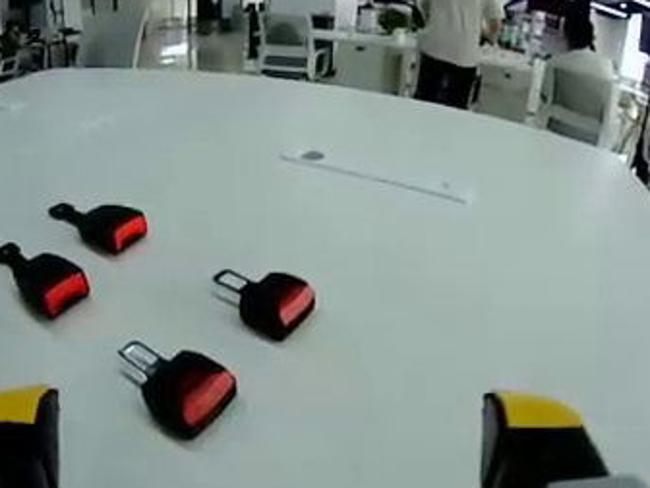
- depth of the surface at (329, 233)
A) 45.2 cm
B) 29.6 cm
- A) 45.2 cm
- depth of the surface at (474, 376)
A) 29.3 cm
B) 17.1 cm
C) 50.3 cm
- A) 29.3 cm
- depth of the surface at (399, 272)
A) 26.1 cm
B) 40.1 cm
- B) 40.1 cm
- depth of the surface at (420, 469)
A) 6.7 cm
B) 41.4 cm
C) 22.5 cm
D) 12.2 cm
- C) 22.5 cm
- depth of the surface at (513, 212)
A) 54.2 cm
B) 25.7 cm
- A) 54.2 cm
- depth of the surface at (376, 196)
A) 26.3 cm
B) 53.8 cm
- B) 53.8 cm
